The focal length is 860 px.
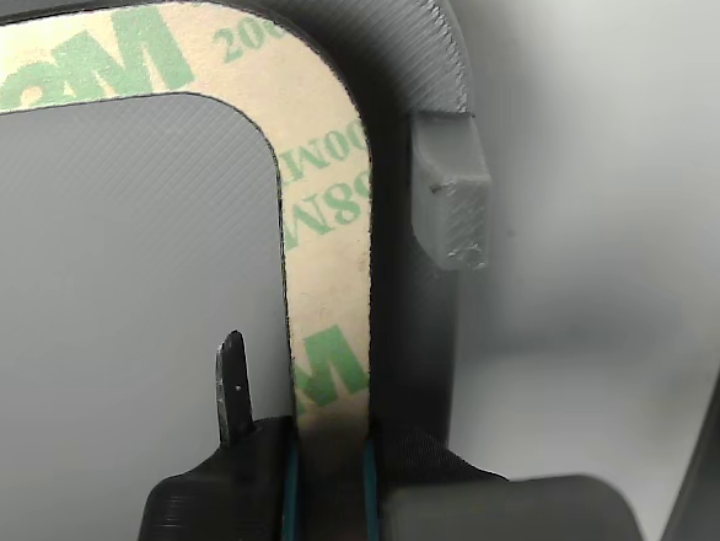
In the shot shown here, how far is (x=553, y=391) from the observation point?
0.677 ft

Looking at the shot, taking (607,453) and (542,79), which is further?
(607,453)

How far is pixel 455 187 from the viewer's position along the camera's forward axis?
0.098 m

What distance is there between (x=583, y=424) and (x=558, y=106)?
0.089 m

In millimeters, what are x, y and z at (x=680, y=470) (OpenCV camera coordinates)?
(92, 57, 223)

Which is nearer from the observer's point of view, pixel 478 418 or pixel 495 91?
pixel 495 91

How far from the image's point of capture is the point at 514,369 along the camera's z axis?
20.2 centimetres

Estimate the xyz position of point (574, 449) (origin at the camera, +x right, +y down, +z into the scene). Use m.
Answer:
(0.057, 0.048, 0.217)

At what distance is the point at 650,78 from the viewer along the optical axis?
162mm

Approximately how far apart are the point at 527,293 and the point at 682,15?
74 mm

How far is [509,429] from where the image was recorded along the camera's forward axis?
0.213 m

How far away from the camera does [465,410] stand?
0.687ft

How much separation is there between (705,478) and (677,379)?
44mm

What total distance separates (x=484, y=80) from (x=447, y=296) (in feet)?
0.174

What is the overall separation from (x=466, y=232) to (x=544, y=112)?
0.076 m

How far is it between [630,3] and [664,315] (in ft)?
0.258

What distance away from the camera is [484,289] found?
0.624 feet

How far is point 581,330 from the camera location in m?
0.196

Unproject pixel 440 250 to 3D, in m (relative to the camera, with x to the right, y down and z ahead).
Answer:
(0.010, -0.002, 0.103)

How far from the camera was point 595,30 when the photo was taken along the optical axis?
6.18 inches
